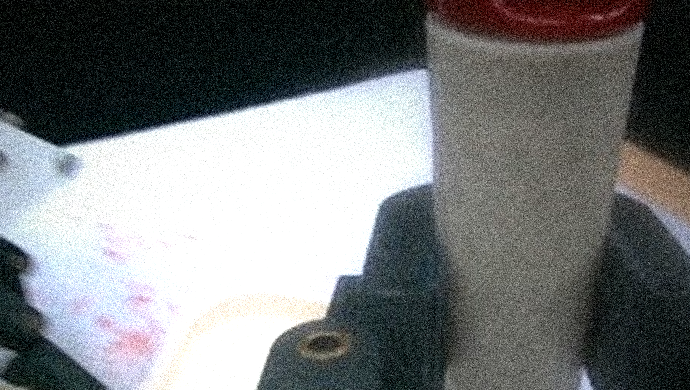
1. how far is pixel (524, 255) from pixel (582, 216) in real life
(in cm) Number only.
0.9
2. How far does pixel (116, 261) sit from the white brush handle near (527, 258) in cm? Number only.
31.3
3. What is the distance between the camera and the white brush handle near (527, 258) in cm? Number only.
7.9
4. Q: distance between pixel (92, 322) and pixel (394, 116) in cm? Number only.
27.7
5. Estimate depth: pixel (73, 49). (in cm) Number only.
94.1
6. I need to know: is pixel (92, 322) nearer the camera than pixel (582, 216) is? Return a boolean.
False
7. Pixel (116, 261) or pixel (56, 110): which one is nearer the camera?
pixel (116, 261)
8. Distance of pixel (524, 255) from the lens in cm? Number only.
7.9
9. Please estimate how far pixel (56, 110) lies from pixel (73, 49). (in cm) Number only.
8.4
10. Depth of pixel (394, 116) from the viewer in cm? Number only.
51.7
